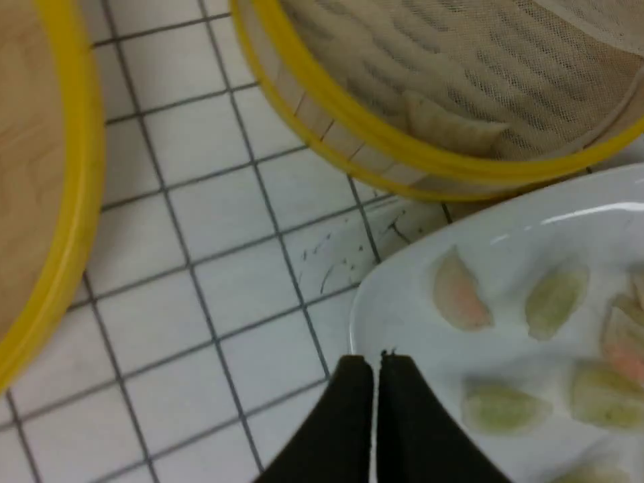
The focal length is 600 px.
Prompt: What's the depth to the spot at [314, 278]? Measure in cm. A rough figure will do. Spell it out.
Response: Thirty-two centimetres

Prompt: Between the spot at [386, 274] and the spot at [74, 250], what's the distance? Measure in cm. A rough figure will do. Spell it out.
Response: Fifteen centimetres

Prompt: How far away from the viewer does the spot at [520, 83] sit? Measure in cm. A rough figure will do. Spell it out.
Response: Thirty-two centimetres

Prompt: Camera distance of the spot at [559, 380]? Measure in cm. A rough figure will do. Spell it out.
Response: Thirty-three centimetres

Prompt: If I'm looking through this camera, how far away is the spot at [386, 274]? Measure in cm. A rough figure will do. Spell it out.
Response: Thirty-two centimetres

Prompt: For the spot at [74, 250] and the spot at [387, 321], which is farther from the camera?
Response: The spot at [387, 321]

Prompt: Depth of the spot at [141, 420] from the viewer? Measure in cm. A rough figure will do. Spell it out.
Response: Thirty centimetres

